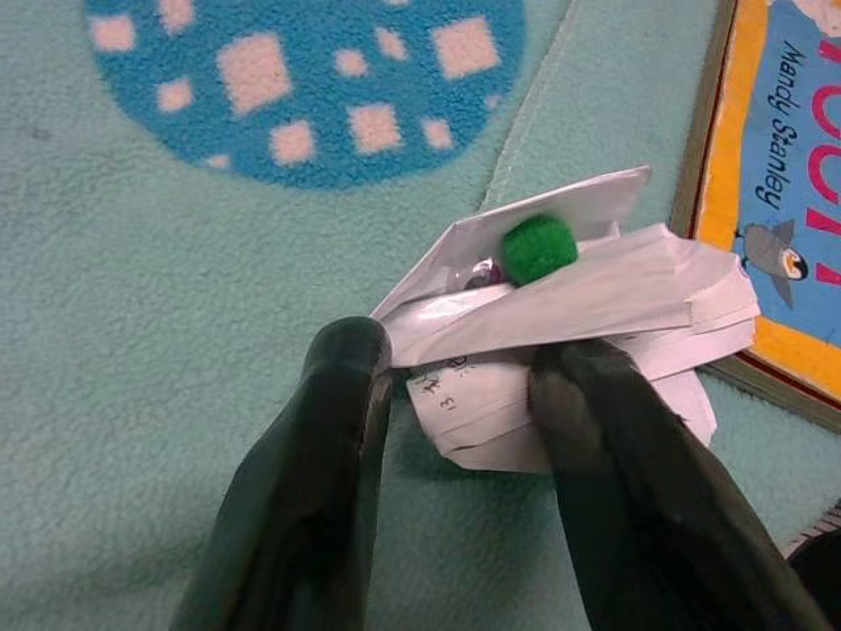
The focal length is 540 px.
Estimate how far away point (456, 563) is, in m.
0.103
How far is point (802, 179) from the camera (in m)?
0.141
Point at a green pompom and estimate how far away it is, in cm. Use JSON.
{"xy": [539, 247], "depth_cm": 11.4}
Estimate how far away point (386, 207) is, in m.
0.123
